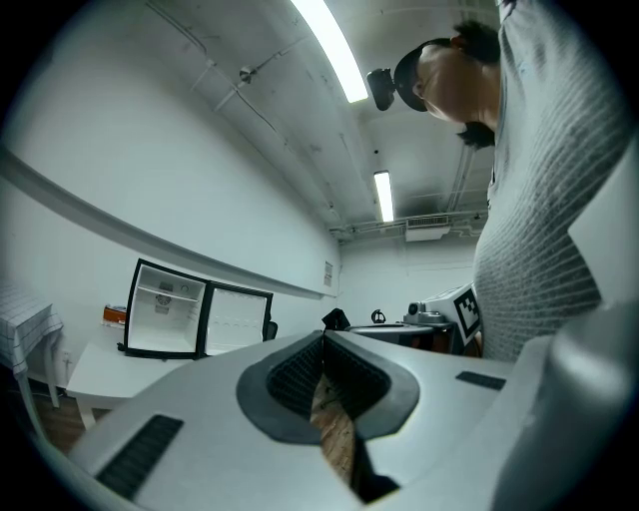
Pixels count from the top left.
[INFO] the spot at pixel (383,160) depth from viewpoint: 2.0 m
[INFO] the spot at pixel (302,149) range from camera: 1.9 m
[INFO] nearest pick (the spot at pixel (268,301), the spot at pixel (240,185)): the spot at pixel (268,301)
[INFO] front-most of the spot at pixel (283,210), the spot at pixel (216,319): the spot at pixel (216,319)
